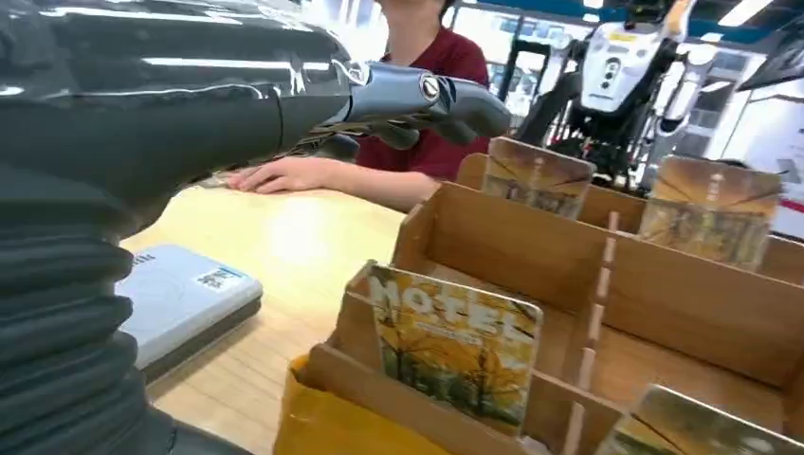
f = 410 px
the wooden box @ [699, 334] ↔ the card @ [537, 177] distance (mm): 113
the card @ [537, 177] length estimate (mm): 53
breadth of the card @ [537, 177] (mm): 32
